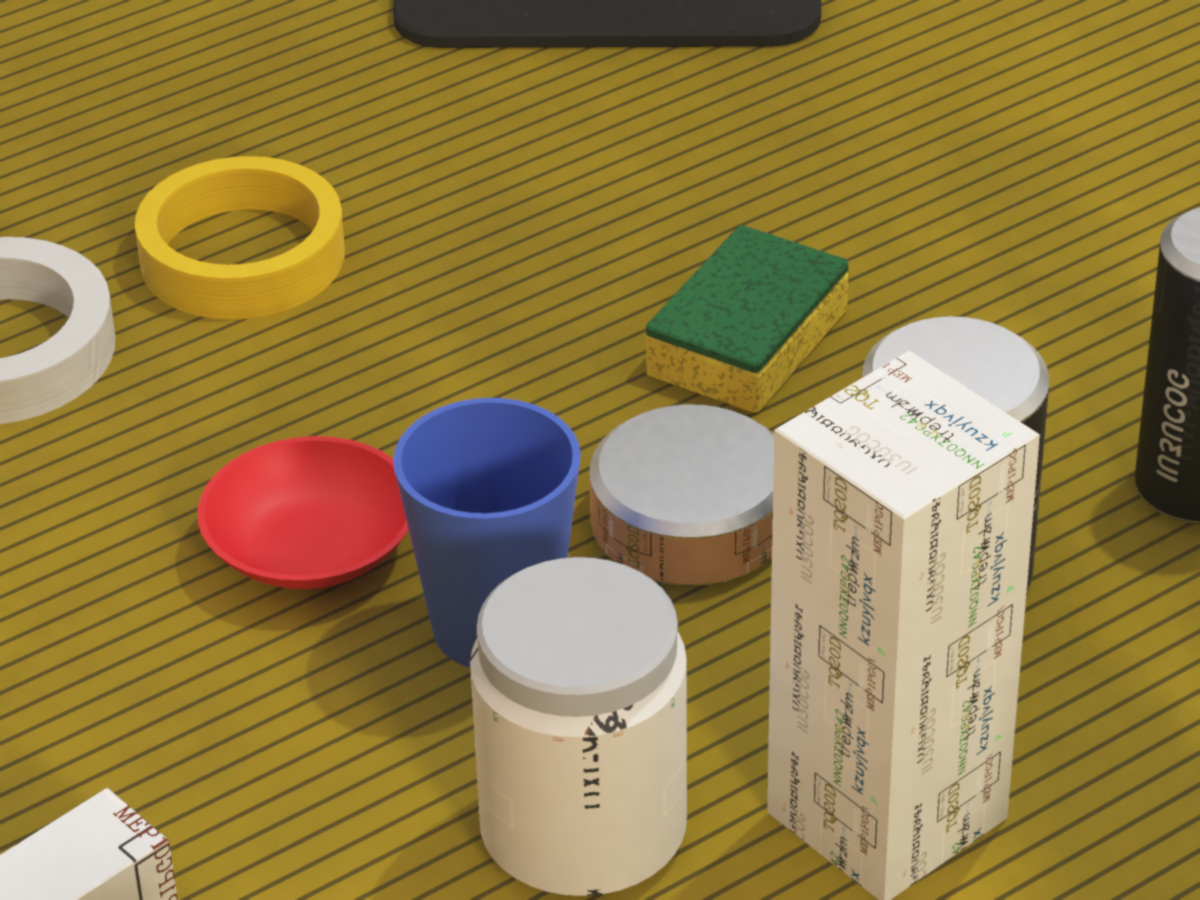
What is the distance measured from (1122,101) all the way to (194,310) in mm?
474

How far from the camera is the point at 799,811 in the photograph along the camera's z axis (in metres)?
1.291

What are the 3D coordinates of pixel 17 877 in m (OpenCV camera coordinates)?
(-0.212, 0.156, 1.234)

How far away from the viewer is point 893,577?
1.170 metres

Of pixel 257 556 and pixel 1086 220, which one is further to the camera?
pixel 1086 220

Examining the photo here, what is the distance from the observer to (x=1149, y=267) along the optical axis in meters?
1.574

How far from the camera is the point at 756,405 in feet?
4.898

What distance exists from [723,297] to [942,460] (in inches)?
14.01

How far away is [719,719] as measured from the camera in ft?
4.433

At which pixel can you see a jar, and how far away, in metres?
[580, 726], 1.219 metres

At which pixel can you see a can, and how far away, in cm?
(685, 494), 140.3 cm

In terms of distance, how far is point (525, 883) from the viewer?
4.191 ft

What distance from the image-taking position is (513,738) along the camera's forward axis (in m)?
1.230

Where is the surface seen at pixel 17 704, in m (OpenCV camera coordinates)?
(-0.235, 0.103, 1.365)

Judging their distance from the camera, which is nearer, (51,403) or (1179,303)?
(1179,303)

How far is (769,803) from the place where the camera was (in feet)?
4.286

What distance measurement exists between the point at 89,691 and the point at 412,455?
0.164 metres

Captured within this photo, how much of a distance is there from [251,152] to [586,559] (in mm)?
469
